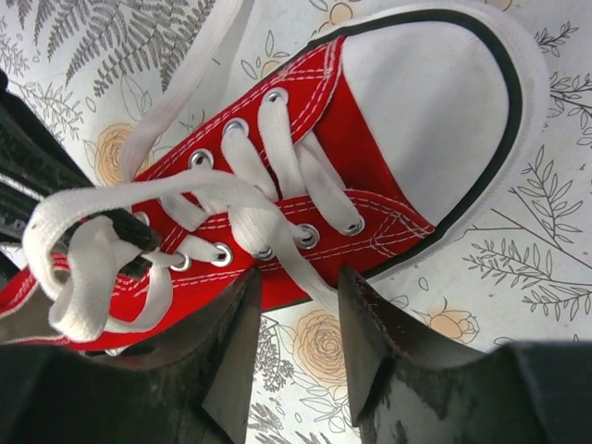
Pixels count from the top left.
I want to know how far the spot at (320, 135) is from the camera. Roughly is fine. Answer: Roughly 13 centimetres
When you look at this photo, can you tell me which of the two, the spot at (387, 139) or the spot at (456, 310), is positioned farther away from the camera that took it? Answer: The spot at (456, 310)
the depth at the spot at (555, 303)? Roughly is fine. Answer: Roughly 15 centimetres
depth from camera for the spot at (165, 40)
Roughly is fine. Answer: Roughly 20 centimetres
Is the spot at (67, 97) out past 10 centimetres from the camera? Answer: Yes
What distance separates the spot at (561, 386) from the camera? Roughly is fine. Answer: Roughly 3 centimetres
